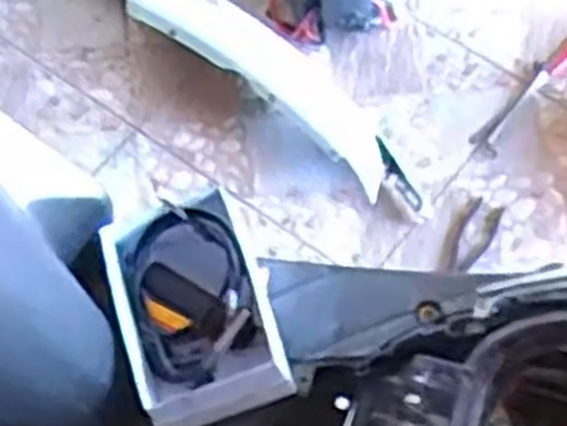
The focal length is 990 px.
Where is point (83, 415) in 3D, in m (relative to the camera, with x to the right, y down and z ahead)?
(-0.190, 0.193, 0.930)

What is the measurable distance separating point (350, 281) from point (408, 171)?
17.13 inches

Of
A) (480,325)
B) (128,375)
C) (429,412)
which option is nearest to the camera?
(429,412)

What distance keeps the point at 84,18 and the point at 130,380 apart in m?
0.77

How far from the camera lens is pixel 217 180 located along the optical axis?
142.7cm

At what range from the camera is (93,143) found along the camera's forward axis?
1452 mm

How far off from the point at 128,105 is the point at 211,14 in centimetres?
18.3

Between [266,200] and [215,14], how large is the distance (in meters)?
0.28

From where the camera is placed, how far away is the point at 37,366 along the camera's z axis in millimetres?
863

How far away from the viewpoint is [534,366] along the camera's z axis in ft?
2.54

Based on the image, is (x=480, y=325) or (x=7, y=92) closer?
(x=480, y=325)

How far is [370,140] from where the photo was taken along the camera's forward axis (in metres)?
1.39

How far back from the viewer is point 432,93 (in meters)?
1.52

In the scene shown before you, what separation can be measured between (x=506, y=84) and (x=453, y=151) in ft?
0.52

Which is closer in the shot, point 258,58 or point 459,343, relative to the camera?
point 459,343

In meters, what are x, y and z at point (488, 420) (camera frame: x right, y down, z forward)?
(0.159, 0.160, 0.755)

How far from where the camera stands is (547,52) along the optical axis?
1570 millimetres

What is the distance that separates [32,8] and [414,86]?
0.60 metres

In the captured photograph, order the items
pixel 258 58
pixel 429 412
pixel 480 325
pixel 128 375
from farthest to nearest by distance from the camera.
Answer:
1. pixel 258 58
2. pixel 128 375
3. pixel 480 325
4. pixel 429 412

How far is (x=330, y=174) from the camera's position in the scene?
4.620 feet

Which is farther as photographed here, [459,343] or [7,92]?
[7,92]

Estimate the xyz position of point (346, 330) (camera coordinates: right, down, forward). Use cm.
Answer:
(6.4, 12.0, 100.0)

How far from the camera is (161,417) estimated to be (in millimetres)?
944
